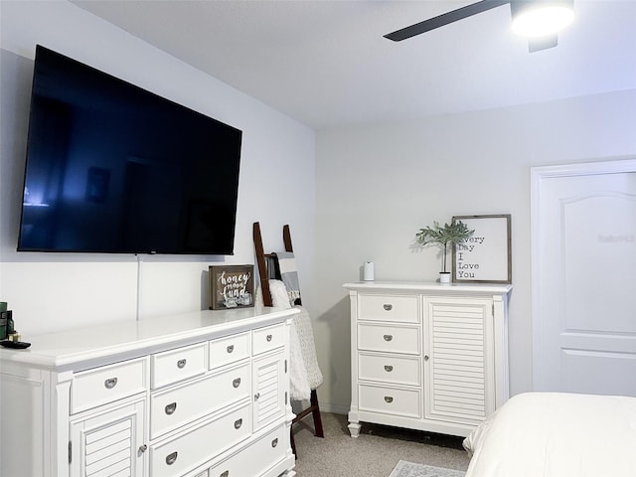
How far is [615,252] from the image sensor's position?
11.0 feet

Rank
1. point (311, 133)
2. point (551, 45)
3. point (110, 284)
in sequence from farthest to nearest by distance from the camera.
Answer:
point (311, 133)
point (110, 284)
point (551, 45)

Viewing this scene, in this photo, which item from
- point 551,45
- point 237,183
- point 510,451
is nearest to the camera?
point 510,451

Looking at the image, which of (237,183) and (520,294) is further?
(520,294)

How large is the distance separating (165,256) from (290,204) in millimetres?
1460

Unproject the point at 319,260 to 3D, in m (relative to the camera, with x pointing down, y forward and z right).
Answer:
(0.20, 4.31, 0.01)

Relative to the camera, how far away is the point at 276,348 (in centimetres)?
274

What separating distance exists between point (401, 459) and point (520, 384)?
107 cm

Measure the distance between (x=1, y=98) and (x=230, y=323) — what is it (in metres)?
1.33

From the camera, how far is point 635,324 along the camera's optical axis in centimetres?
329

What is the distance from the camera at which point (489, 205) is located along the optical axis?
3693 millimetres

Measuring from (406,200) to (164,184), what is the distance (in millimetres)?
2130

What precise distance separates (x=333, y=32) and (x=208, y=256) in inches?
59.1

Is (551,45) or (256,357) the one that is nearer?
(551,45)

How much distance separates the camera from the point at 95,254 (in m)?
2.26

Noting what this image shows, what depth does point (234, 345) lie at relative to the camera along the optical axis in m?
2.39

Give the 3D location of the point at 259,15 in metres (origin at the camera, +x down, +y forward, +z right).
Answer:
(-1.04, 2.26, -0.27)

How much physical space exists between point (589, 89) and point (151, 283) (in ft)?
10.1

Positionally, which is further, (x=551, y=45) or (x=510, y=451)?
(x=551, y=45)

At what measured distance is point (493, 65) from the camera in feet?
9.29

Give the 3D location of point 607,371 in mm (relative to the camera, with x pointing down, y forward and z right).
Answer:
(919, 3357, 2007)

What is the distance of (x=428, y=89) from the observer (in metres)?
3.26

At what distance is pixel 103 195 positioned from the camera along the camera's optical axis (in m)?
2.15
